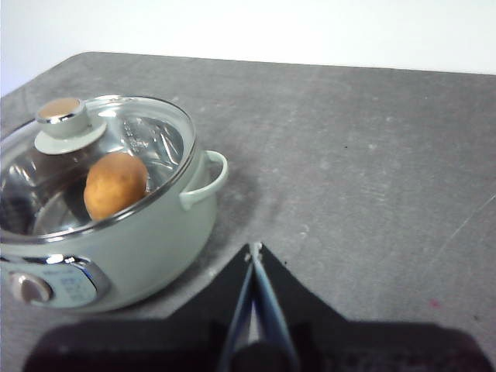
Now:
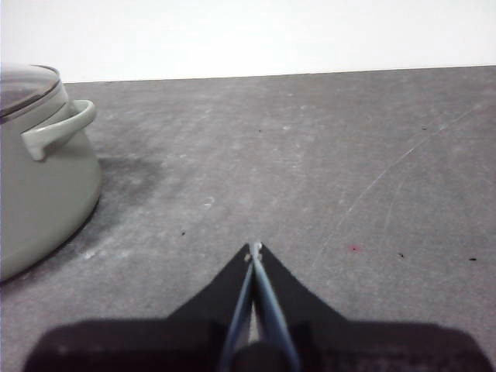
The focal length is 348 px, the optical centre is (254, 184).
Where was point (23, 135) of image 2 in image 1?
[180, 195]
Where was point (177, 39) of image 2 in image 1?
[263, 22]
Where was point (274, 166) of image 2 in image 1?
[362, 196]
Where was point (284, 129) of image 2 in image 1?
[370, 147]
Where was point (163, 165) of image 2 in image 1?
[259, 180]
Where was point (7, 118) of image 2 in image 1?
[170, 184]
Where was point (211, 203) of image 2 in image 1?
[306, 232]
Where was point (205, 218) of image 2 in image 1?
[303, 249]
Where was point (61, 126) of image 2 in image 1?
[208, 190]
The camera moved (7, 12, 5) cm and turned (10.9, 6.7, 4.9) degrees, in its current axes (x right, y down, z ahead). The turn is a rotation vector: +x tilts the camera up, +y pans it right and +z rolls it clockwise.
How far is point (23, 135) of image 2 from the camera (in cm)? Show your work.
Same point in image 1: (180, 195)
Lens distortion: small
Corrected for the turn = (180, 195) rotated by (-10.9, -6.7, -4.9) degrees = (138, 273)
Disparity in y = 273 - 135 = 138 px
Pixels from centre = 273 - 184 = 89 px
Depth = (focal length * move down - pixels from centre * move ahead) / disparity = (348 * 12 - 89 * 5) / 138 = (4176 - 445) / 138 = 3731 / 138 = 27.0 cm
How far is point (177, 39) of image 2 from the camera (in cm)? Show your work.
Same point in image 1: (263, 22)
Lens distortion: small
Corrected for the turn = (263, 22) rotated by (-10.9, -6.7, -4.9) degrees = (213, 98)
Disparity in y = 98 - 39 = 59 px
Pixels from centre = 98 - 184 = -86 px
Depth = (focal length * move down - pixels from centre * move ahead) / disparity = (348 * 12 - (-86) * 5) / 59 = (4176 - (-430)) / 59 = 4606 / 59 = 78.1 cm
